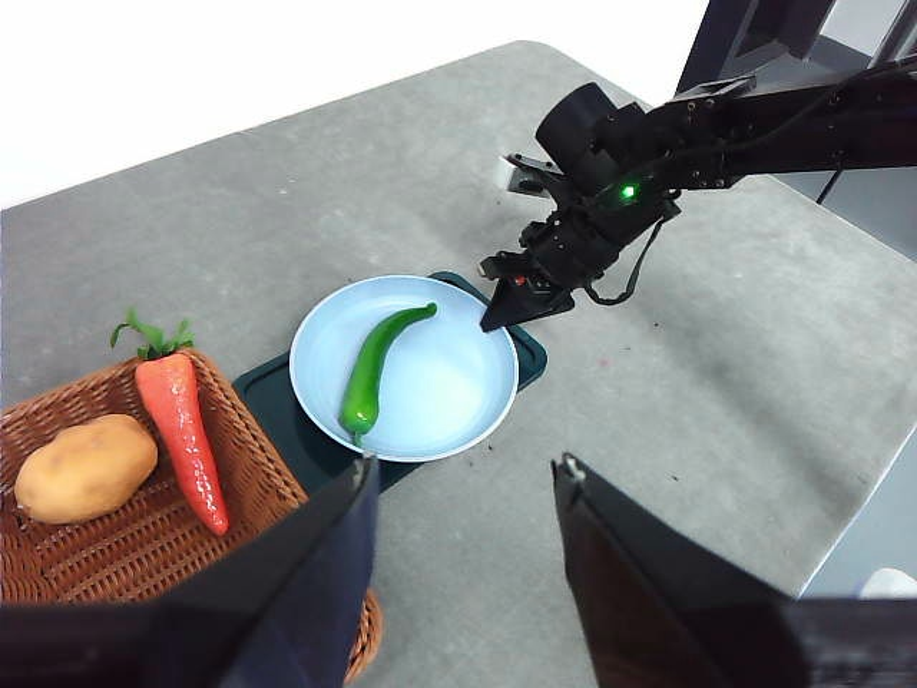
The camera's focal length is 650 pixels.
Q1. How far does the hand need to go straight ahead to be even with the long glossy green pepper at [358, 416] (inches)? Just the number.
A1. 14.7

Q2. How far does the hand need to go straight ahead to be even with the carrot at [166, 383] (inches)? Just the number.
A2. 12.9

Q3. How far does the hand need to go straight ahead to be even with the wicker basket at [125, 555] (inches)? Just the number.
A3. 10.5

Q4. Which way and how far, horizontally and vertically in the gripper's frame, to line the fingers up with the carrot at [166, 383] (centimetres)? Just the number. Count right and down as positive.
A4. (-22.3, 12.4)

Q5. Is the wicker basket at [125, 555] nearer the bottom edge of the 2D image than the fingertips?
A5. yes

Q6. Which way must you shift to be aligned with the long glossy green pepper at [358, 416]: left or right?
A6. left

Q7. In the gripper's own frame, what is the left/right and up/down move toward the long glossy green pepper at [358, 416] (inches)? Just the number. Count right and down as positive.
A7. (-3.6, 6.9)

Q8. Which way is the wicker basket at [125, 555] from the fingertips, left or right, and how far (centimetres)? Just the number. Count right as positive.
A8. -24.3

